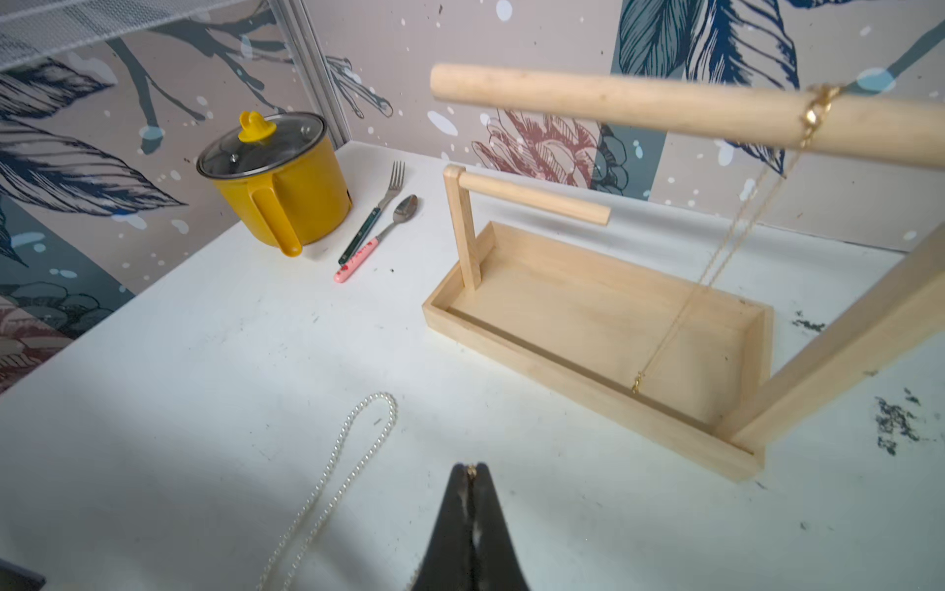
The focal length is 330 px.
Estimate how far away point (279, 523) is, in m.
0.274
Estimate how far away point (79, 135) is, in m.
0.432
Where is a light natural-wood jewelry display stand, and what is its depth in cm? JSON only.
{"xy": [566, 312], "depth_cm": 37.1}
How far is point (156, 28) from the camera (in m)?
0.462
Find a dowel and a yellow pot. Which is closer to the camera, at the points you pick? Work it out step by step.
Dowel: at (543, 200), depth ≈ 26.6 cm
Yellow pot: at (270, 165), depth ≈ 40.5 cm
Comparison: 26.6 < 40.5
Answer: dowel
